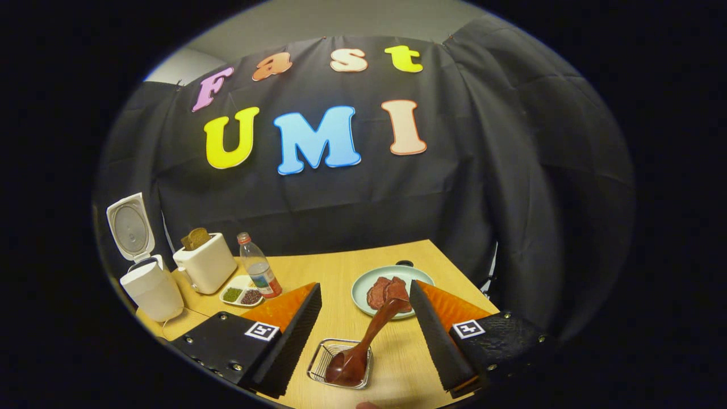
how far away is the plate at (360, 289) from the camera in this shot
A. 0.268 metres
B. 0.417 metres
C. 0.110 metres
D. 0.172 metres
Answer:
B
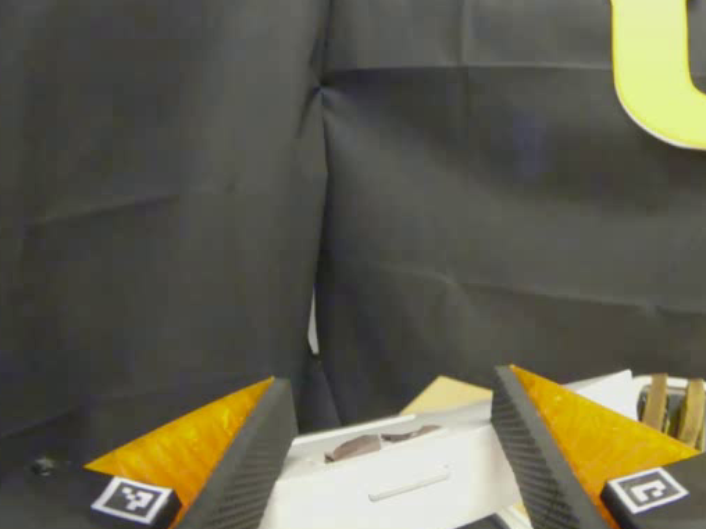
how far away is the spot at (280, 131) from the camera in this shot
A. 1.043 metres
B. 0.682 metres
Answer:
B
